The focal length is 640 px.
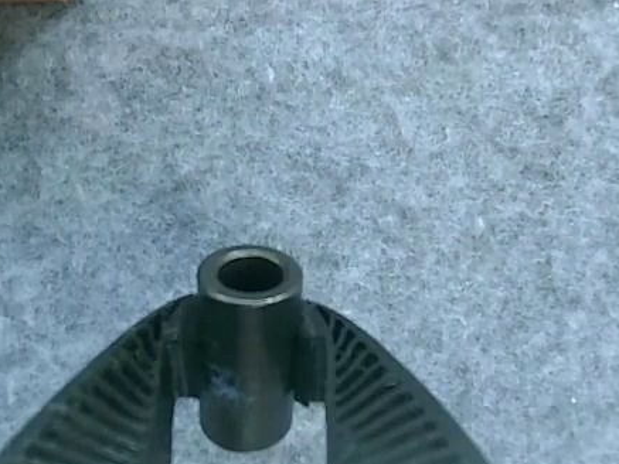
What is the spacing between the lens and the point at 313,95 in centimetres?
14.2

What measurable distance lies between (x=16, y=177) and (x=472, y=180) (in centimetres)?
10.2

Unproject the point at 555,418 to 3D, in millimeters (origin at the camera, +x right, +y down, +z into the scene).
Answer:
(55, 42, 145)

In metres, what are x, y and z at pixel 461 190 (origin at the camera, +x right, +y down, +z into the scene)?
(0.033, -0.009, 0.140)

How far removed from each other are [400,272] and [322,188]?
25 mm

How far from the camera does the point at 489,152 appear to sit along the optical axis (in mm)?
140

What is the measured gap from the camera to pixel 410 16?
14.2 centimetres

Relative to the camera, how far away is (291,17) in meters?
0.14

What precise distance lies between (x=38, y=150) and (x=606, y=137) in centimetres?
12.7

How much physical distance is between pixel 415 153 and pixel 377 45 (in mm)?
26

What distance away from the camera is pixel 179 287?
145 mm

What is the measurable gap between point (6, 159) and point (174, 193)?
4.0cm

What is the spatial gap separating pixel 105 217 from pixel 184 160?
0.02 metres

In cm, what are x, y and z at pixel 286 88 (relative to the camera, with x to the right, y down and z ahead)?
(-0.5, -3.2, 14.3)

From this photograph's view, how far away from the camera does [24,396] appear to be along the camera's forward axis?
0.476ft

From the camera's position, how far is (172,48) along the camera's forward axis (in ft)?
0.47

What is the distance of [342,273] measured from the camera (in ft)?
0.46

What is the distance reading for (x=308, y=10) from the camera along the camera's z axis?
0.14 meters
